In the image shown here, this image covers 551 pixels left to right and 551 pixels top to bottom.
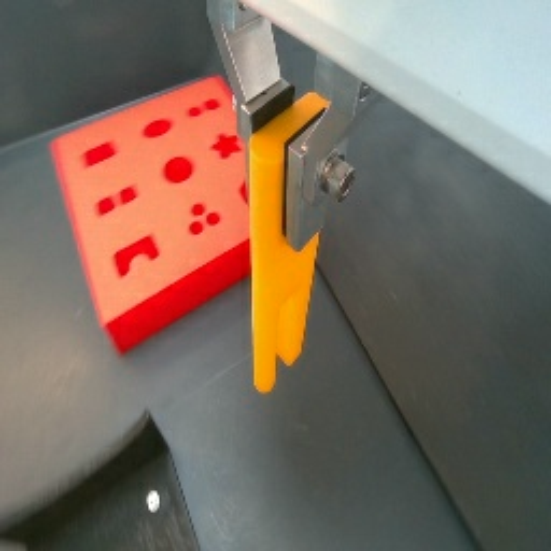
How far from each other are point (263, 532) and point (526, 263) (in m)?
0.27

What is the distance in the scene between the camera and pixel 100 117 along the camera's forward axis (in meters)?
0.51

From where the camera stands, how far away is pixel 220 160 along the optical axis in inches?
16.08

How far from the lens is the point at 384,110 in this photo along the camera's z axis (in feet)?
1.16

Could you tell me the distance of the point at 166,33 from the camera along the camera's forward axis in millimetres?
518

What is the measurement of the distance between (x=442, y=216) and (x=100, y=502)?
1.170ft

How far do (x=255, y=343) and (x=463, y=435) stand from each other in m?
0.21

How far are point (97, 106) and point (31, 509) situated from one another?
0.44 metres

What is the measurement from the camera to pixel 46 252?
15.73 inches

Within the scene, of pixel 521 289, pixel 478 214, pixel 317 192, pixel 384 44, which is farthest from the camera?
pixel 478 214

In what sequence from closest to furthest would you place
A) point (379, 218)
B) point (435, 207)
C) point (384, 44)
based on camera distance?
point (384, 44), point (435, 207), point (379, 218)

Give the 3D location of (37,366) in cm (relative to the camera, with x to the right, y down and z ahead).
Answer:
(-23.5, 7.0, 33.8)

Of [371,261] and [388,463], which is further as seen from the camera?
[371,261]

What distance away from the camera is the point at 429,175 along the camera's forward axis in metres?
0.32

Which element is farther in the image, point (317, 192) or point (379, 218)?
point (379, 218)

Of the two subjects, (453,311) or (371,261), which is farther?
(371,261)

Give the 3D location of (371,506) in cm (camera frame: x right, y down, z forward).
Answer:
(9.0, 15.3, 29.3)

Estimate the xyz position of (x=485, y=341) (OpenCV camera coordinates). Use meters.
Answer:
(0.183, 0.042, 0.282)

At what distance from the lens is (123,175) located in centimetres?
39.1

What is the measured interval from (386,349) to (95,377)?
0.29 m

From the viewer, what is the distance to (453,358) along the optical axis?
0.30 m

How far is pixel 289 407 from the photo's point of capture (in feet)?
1.08

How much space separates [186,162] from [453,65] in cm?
38.0
